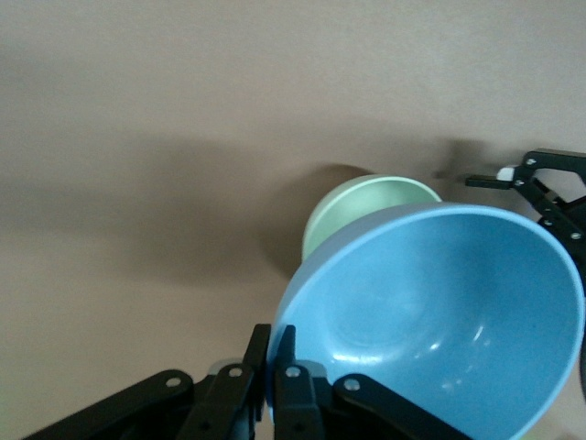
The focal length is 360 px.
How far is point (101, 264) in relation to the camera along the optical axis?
321mm

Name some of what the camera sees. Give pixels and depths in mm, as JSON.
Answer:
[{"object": "green bowl", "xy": [362, 197], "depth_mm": 327}]

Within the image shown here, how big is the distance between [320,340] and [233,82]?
0.206m

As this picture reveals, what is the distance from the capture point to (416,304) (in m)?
0.191

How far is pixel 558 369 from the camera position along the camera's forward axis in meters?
0.151

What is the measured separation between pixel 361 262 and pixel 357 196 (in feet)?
0.505

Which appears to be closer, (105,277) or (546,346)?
(546,346)

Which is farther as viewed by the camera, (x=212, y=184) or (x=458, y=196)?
(x=458, y=196)

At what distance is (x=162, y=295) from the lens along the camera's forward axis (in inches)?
13.64

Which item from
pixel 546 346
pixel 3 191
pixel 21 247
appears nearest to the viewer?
pixel 546 346

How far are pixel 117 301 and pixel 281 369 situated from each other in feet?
0.904

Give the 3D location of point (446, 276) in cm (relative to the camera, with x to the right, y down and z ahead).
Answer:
(7.7, 2.7, 18.1)

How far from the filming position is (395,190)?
0.312m

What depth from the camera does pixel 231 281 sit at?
35.5 centimetres

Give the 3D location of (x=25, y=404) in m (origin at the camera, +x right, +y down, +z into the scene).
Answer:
(-0.284, 0.189, 0.370)

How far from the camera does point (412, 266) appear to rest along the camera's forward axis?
7.14 inches

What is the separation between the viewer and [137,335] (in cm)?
36.0

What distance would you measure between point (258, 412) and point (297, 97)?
0.788ft
